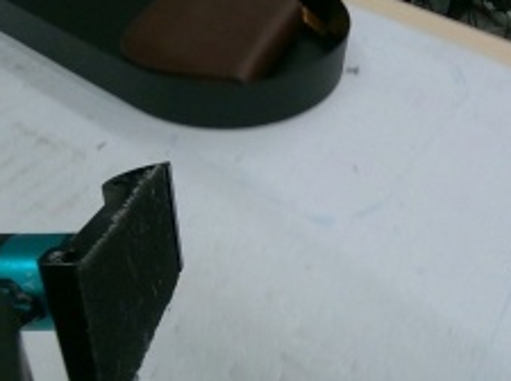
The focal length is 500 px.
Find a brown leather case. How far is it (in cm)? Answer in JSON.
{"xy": [216, 30], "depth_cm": 28.3}
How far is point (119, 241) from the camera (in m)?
0.08
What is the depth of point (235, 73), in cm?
26.0
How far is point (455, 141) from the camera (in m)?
0.28
